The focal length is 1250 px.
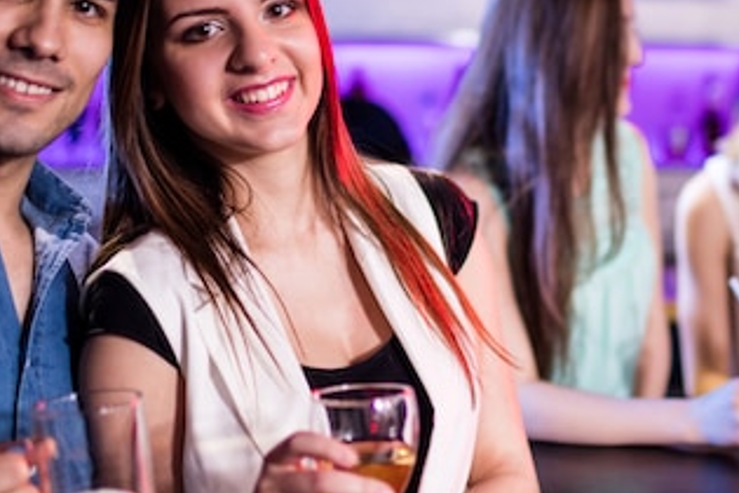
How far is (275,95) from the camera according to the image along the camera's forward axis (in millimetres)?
1598

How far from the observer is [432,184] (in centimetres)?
186

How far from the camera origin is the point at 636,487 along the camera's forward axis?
1774 millimetres

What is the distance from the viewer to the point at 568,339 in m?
2.47

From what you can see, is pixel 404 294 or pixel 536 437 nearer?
pixel 404 294

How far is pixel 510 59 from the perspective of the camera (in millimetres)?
2543

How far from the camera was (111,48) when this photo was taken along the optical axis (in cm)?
159

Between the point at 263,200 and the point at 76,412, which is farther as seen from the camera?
the point at 263,200

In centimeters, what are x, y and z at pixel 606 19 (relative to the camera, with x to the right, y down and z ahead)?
(48, -46, 250)

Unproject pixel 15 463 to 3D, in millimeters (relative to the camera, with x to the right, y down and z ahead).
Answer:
(-331, 203, 1208)

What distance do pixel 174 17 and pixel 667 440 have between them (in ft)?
3.27

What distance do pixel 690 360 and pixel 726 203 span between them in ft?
1.20

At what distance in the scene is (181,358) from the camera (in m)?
1.54

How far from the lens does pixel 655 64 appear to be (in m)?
4.55

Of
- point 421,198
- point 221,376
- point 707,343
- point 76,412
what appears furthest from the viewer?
point 707,343

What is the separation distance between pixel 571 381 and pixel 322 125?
0.95m

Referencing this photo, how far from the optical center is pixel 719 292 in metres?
2.75

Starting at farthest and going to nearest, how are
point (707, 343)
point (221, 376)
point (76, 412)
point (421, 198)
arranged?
point (707, 343) → point (421, 198) → point (221, 376) → point (76, 412)

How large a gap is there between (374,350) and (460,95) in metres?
1.07

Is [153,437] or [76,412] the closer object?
[76,412]

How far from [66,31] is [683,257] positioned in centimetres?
172

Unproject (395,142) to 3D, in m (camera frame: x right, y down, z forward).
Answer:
(0.06, -0.25, 2.99)

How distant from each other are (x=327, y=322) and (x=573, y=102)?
0.99 meters
